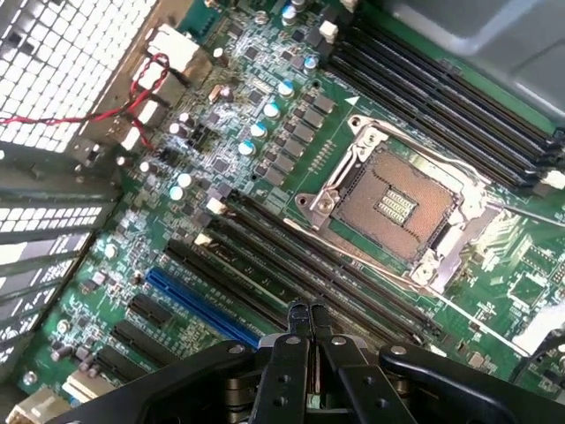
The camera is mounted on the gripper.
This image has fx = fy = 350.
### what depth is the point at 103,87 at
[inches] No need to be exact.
Around 7in

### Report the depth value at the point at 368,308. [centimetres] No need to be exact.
Around 20cm

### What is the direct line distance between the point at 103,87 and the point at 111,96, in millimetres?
Around 9mm

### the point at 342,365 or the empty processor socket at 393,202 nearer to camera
The point at 342,365

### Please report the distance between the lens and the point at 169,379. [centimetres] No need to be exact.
Around 9cm

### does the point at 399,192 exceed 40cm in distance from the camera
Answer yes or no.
No

